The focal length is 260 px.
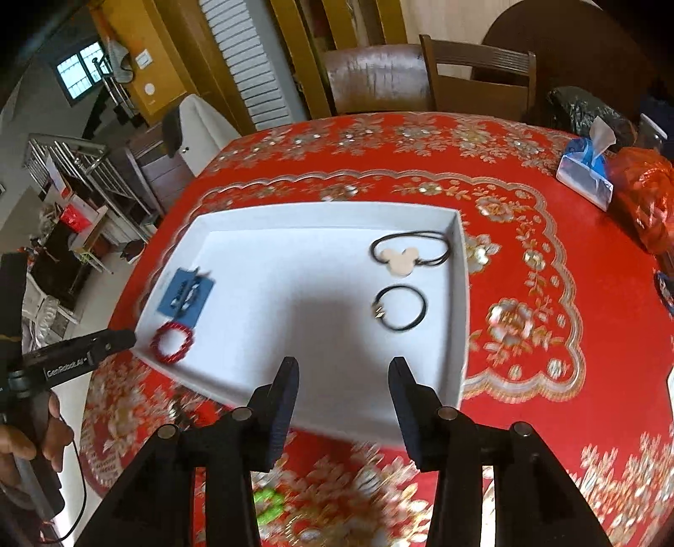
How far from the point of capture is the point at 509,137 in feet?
1.095

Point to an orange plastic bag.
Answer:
(645, 198)

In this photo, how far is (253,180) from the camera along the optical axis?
392 millimetres

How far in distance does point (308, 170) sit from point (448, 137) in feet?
0.807

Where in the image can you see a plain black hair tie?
(400, 307)

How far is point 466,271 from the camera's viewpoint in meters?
0.188

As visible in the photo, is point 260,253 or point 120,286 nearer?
point 260,253

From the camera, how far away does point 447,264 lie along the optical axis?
0.230 meters

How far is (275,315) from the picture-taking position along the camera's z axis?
0.244 metres

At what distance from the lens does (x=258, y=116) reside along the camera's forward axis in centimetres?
88.9

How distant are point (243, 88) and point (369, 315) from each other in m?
1.125

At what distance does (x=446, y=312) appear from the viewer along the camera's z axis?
0.684ft

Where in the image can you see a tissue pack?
[586, 173]

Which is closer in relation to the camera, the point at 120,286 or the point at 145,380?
the point at 145,380

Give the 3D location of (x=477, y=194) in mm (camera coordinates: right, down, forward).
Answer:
(172, -130, 272)

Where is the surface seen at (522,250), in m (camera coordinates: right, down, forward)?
(0.193, -0.051, 0.222)

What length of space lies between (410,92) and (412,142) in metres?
0.545

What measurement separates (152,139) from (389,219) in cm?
99.1

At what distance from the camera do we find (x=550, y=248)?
21.5 centimetres

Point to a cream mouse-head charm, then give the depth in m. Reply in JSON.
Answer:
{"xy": [398, 259], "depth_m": 0.237}

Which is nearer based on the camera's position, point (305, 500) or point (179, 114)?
point (305, 500)
